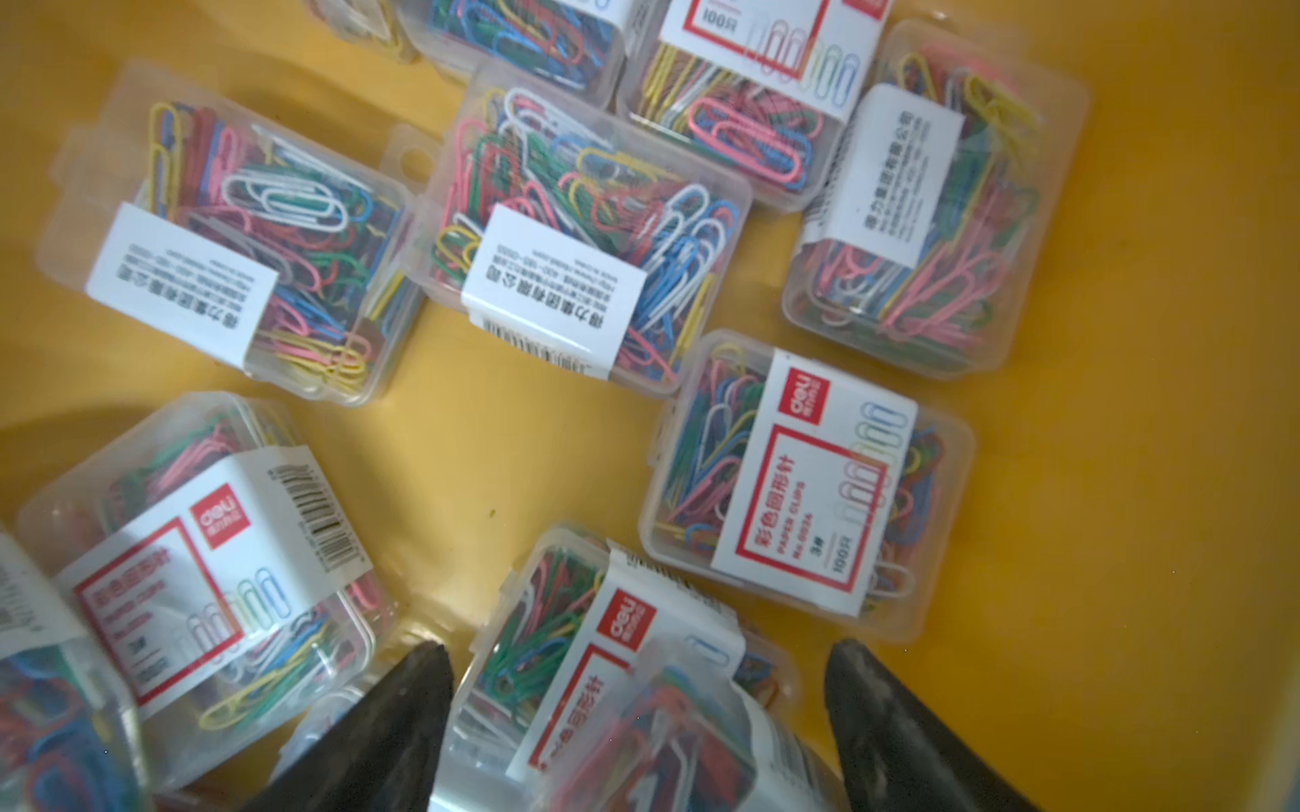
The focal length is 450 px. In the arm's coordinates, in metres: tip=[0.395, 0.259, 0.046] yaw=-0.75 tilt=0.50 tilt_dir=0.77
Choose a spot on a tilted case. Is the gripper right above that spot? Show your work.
Tilted case: at (625, 619)
Going straight down, the gripper lands at: (638, 661)
Gap right in the image ≈ -0.003 m
Gap up in the image ≈ 0.007 m
Image right, in the arm's axes = (cos(yaw), sin(yaw)) = (cos(-0.75), sin(-0.75)) = (0.732, -0.682)
Image up, in the arm's axes = (-sin(yaw), cos(yaw)) = (0.682, 0.732)
Move = gap right × image right + gap up × image up = -0.003 × (0.732, -0.682) + 0.007 × (0.682, 0.732) = (0.003, 0.007) m
Goal = tip + move = (0.395, 0.259) + (0.003, 0.007) = (0.398, 0.266) m
Length of the move = √(0.003² + 0.007²) = 0.008 m
Lined up (within 0.02 m)? 0.008 < 0.02, so yes
